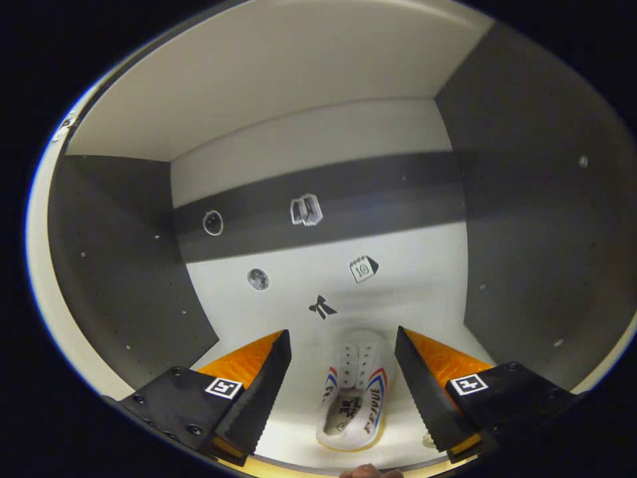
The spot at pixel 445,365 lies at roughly 8 cm from the camera.
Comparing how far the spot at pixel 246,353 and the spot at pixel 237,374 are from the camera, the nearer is the spot at pixel 237,374.
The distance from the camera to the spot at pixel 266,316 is 28 cm.
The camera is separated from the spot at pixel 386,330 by 27 cm.
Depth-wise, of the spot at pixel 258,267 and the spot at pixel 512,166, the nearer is the spot at pixel 512,166.
